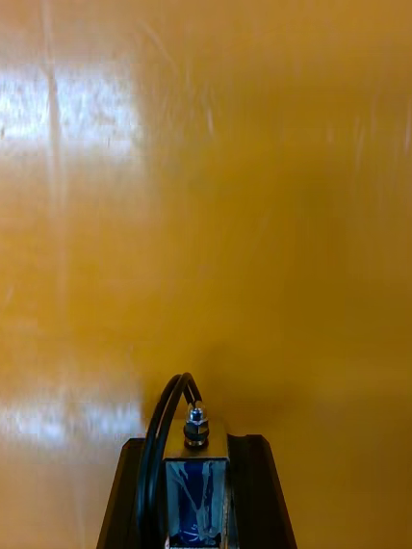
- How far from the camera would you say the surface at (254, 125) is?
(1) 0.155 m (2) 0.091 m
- 2
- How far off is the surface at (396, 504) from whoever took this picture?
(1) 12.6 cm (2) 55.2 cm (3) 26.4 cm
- 1
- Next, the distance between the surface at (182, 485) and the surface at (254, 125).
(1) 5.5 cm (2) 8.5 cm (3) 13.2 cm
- 2
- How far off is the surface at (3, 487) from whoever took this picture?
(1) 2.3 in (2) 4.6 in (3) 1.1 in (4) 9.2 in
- 2
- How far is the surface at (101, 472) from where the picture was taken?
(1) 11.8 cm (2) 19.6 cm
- 1
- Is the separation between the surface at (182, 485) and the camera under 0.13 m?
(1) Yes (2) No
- 1
